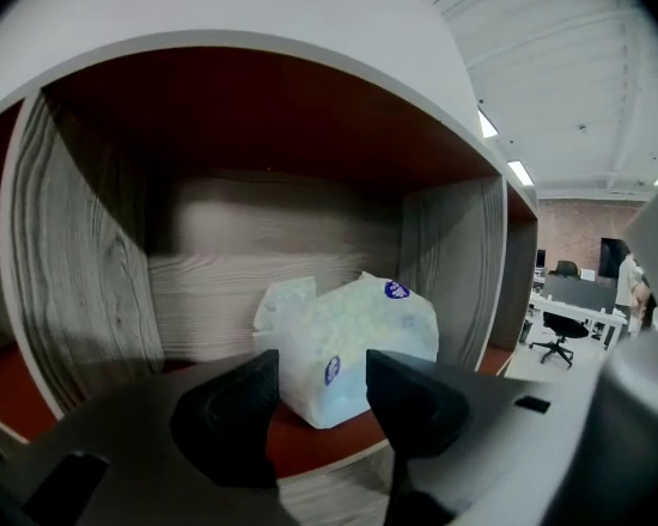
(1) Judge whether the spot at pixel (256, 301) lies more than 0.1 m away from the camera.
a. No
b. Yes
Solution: b.
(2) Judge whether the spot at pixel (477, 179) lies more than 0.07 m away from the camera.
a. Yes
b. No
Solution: a.
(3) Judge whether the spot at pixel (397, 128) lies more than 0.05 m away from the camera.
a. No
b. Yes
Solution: b.
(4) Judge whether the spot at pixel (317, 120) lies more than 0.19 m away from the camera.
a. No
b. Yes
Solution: a.
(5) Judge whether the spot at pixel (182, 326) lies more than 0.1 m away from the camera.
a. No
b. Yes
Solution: b.
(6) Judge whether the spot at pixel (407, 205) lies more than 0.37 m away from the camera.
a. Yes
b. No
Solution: b.
